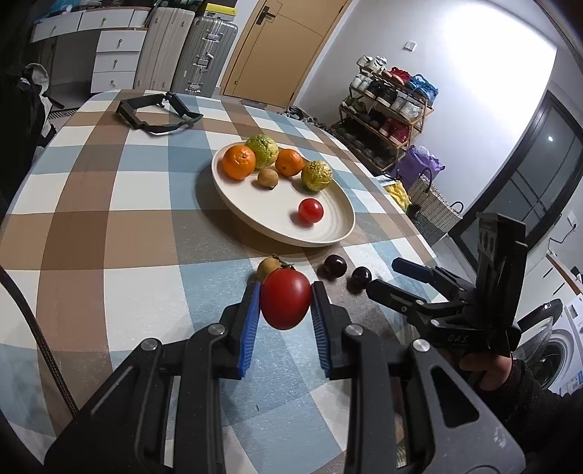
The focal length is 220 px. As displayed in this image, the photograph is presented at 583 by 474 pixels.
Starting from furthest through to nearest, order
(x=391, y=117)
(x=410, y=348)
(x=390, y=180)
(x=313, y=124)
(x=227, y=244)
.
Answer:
(x=313, y=124), (x=391, y=117), (x=390, y=180), (x=227, y=244), (x=410, y=348)

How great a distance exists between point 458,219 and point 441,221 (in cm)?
18.8

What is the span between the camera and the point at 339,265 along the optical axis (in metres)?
0.263

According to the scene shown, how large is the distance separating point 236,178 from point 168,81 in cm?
186.9

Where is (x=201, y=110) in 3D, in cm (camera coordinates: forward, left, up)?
(46.7, 20.6, 28.9)

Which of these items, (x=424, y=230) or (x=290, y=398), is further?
(x=424, y=230)

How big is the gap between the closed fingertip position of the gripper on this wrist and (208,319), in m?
0.090

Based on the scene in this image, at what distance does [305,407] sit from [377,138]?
219.7cm

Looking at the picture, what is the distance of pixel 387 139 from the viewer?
1.677 m

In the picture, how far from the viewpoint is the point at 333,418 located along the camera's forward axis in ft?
0.484

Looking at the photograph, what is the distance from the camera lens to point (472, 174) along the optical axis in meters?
1.379

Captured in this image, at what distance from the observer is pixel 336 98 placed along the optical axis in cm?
233.4

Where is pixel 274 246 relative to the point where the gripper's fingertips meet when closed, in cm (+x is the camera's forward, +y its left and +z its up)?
(14.0, 1.3, 1.4)

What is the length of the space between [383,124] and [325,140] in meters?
1.361

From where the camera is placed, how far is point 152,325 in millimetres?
146

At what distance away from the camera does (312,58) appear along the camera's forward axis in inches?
92.20

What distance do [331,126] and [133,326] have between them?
238.5 centimetres

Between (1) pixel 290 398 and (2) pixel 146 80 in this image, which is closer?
(1) pixel 290 398

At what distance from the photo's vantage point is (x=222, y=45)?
53.53 inches

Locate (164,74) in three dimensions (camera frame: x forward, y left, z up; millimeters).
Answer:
(1345, 1015, 1290)

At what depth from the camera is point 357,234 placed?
0.374 meters

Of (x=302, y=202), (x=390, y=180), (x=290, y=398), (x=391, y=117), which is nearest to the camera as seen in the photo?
(x=290, y=398)

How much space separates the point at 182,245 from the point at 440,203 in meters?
1.388

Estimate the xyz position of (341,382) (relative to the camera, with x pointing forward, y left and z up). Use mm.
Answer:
(179, -55, -151)

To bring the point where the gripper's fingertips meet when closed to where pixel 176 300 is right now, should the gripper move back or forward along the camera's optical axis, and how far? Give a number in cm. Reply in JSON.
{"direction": "forward", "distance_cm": 4.1}

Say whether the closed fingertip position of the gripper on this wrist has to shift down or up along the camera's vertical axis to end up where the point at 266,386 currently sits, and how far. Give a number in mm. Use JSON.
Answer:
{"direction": "down", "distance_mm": 96}

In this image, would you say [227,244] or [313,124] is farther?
[313,124]
